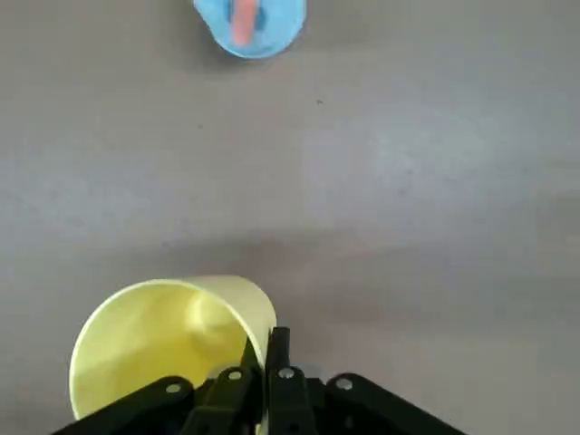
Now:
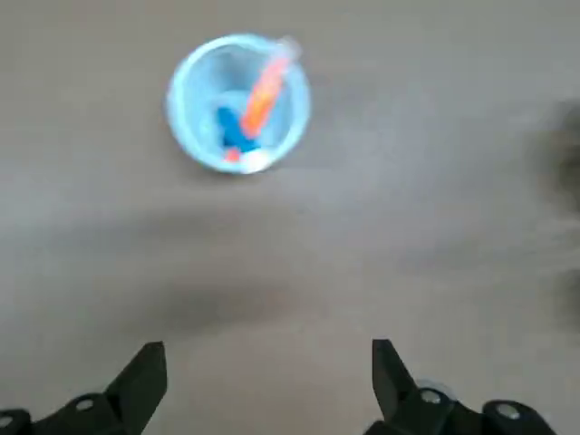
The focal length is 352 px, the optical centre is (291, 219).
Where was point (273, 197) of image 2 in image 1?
[294, 83]
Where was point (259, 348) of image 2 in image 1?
[274, 265]
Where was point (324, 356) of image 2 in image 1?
[353, 280]
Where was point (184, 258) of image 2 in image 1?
[194, 156]
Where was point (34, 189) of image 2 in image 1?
[50, 83]
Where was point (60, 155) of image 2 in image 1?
[74, 46]
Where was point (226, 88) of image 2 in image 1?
out of view
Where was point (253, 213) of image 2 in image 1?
[270, 103]
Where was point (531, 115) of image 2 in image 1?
out of view
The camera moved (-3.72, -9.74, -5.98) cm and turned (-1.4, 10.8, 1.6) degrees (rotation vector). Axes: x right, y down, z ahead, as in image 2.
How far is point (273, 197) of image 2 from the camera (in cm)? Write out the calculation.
Match in image 1: (294, 83)
Lens distortion: small
With the camera's turn undone = (294, 83) rotated by (1.4, -10.8, -1.6) degrees = (223, 71)
Parallax in y = 71 − 197 = -126 px
Pixels from centre = 71 − 219 = -148 px
Depth = (focal length × move down − pixels from centre × move ahead) ÷ parallax = (352 × (-9.74) − (-148) × (-5.98)) ÷ (-126) = (-3428.48 − 885.04) ÷ (-126) = -4313.52 ÷ (-126) = 34.2 cm
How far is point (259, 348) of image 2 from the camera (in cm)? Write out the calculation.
Match in image 1: (274, 265)
Lens distortion: small
With the camera's turn undone = (274, 265) rotated by (1.4, -10.8, -1.6) degrees = (207, 259)
Parallax in y = 259 − 348 = -89 px
Pixels from centre = 259 − 219 = 40 px
Depth = (focal length × move down − pixels from centre × move ahead) ÷ parallax = (352 × (-9.74) − 40 × (-5.98)) ÷ (-89) = (-3428.48 − (-239.2)) ÷ (-89) = -3189.28 ÷ (-89) = 35.8 cm
